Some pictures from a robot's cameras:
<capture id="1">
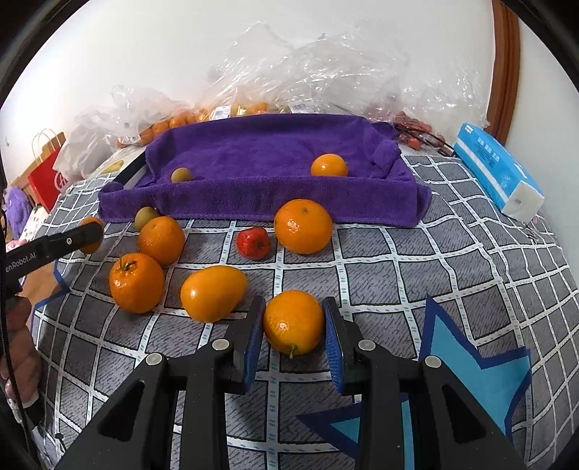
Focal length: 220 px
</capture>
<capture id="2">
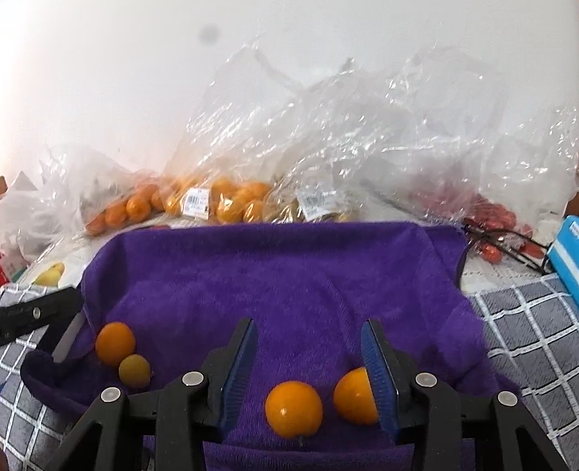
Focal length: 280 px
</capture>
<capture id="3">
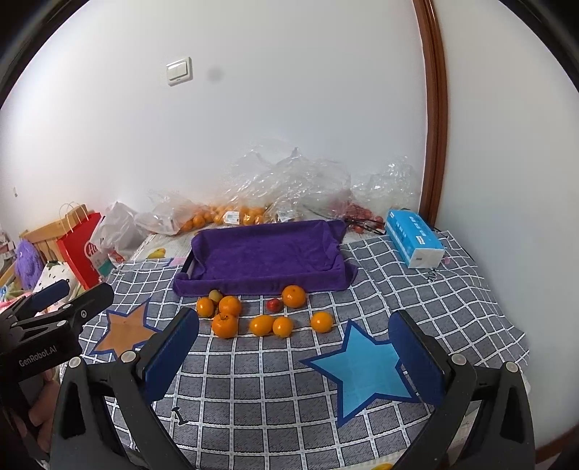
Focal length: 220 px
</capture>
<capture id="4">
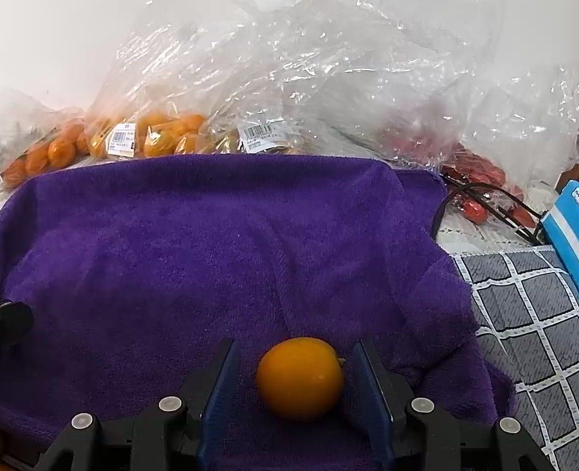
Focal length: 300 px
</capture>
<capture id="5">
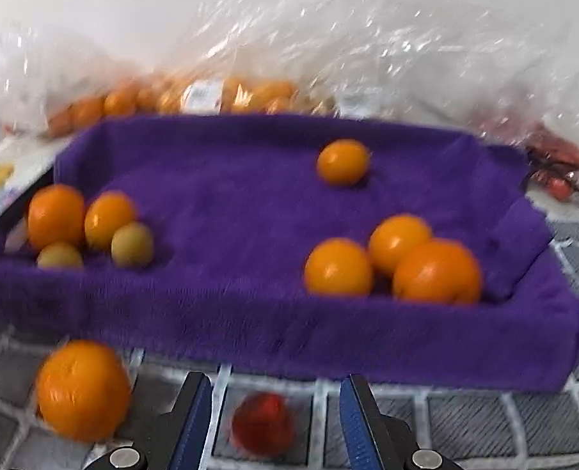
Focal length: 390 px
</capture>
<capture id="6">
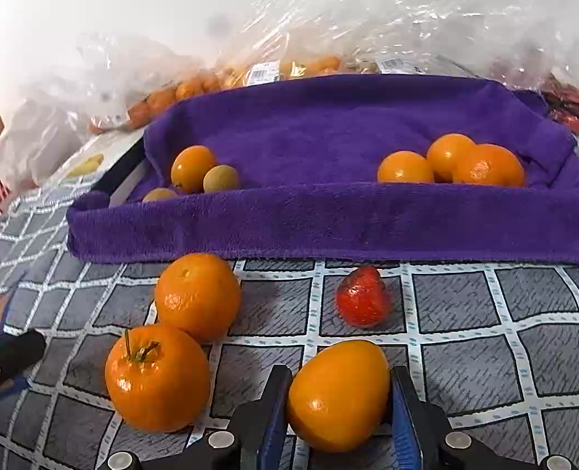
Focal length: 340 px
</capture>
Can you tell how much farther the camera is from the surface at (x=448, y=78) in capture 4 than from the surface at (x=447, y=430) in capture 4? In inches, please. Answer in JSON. {"answer_in": 4.7}
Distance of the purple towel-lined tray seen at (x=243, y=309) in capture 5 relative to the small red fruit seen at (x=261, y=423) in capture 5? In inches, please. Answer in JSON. {"answer_in": 1.8}
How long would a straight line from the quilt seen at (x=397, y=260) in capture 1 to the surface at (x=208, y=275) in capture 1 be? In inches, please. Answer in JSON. {"answer_in": 5.1}
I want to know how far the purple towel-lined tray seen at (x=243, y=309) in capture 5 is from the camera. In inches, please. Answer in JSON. {"answer_in": 5.9}
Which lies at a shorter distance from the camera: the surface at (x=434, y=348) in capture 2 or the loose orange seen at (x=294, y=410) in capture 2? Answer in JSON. {"answer": "loose orange seen at (x=294, y=410) in capture 2"}
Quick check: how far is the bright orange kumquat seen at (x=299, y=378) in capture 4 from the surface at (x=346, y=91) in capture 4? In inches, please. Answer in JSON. {"answer_in": 8.1}
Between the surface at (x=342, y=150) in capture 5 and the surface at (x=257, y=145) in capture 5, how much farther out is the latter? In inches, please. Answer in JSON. {"answer_in": 2.0}
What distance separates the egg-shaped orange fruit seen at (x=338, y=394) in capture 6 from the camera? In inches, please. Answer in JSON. {"answer_in": 3.6}
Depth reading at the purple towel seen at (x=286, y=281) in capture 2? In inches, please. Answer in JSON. {"answer_in": 9.7}
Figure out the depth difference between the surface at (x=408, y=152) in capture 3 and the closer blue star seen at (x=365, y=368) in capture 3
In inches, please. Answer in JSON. {"answer_in": 13.7}
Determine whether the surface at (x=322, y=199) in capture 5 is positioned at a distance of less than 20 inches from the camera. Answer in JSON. {"answer": true}
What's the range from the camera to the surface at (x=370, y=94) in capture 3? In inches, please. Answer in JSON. {"answer_in": 20.5}
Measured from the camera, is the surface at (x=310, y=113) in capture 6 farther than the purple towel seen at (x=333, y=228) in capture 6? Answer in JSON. {"answer": true}
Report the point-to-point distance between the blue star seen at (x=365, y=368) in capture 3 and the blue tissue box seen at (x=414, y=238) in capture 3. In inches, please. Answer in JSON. {"answer_in": 11.1}
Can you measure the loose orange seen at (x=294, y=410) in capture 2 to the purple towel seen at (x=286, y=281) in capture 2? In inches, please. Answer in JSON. {"answer_in": 5.2}
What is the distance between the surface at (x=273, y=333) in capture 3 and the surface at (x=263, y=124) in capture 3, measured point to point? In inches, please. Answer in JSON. {"answer_in": 21.9}
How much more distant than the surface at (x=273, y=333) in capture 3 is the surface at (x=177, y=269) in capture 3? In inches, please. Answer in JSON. {"answer_in": 5.8}
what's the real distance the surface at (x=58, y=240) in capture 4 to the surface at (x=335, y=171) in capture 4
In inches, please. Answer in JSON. {"answer_in": 8.9}
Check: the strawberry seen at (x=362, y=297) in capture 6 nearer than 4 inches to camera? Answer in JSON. {"answer": false}
